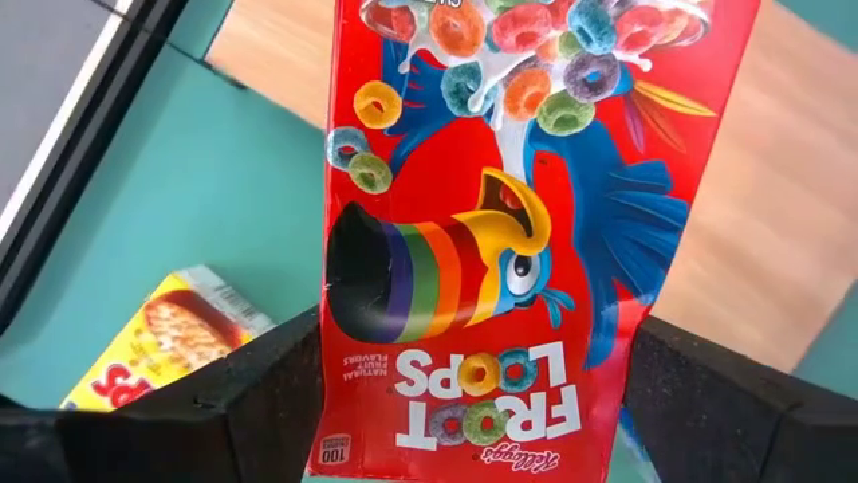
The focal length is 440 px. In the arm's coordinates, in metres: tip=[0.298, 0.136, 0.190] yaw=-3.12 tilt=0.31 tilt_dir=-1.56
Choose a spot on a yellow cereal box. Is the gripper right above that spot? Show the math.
Yellow cereal box: at (195, 321)
Where the gripper would land: (473, 321)
Offset right in the picture ≈ -0.154 m
Offset up in the picture ≈ -0.032 m
Picture right, in the arm's axes = (cos(yaw), sin(yaw)) = (cos(-3.12), sin(-3.12)) = (-1.000, -0.022)
Picture up, in the arm's axes = (-sin(yaw), cos(yaw)) = (0.022, -1.000)
Move = offset right × picture right + offset up × picture up = -0.154 × (-1.000, -0.022) + (-0.032) × (0.022, -1.000) = (0.153, 0.035) m
Target = tip + move = (0.298, 0.136) + (0.153, 0.035) = (0.451, 0.171) m
Distance to move = √(0.153² + 0.035²) = 0.157 m
Lined up (within 0.02 m)? 0.157 ≥ 0.02, so no
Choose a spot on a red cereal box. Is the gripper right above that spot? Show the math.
Red cereal box: at (526, 112)
Where the gripper would land: (473, 321)
Offset right in the picture ≈ 0.007 m
Offset up in the picture ≈ 0.044 m
Picture right, in the arm's axes = (cos(yaw), sin(yaw)) = (cos(-3.12), sin(-3.12)) = (-1.000, -0.022)
Picture up, in the arm's axes = (-sin(yaw), cos(yaw)) = (0.022, -1.000)
Move = offset right × picture right + offset up × picture up = 0.007 × (-1.000, -0.022) + 0.044 × (0.022, -1.000) = (-0.006, -0.044) m
Target = tip + move = (0.298, 0.136) + (-0.006, -0.044) = (0.292, 0.092) m
Distance to move = √((-0.006)² + (-0.044)²) = 0.044 m
Lined up (within 0.02 m)? 0.044 ≥ 0.02, so no
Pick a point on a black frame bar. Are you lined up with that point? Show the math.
Black frame bar: at (102, 106)
Where the gripper would land: (473, 321)
Offset right in the picture ≈ -0.222 m
Offset up in the picture ≈ 0.103 m
Picture right, in the arm's axes = (cos(yaw), sin(yaw)) = (cos(-3.12), sin(-3.12)) = (-1.000, -0.022)
Picture up, in the arm's axes = (-sin(yaw), cos(yaw)) = (0.022, -1.000)
Move = offset right × picture right + offset up × picture up = -0.222 × (-1.000, -0.022) + 0.103 × (0.022, -1.000) = (0.224, -0.098) m
Target = tip + move = (0.298, 0.136) + (0.224, -0.098) = (0.522, 0.038) m
Distance to move = √(0.224² + (-0.098)²) = 0.244 m
Lined up (within 0.02 m)? 0.244 ≥ 0.02, so no
